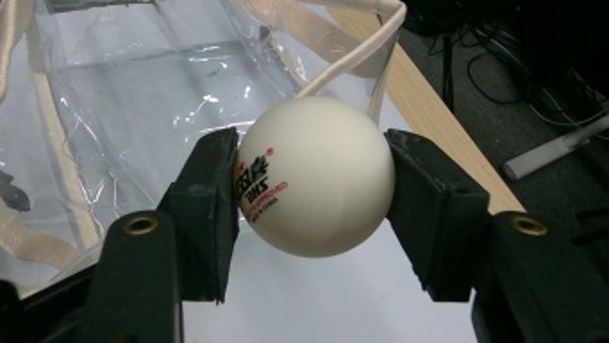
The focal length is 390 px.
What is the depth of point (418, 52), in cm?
153.1
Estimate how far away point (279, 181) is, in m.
0.08
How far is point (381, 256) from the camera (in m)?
0.35
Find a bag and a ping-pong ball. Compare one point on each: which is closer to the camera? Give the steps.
Bag: pixel (131, 58), depth ~ 38.5 cm
Ping-pong ball: pixel (313, 172), depth ~ 8.3 cm
Comparison: 8.3 < 38.5
Closer: ping-pong ball
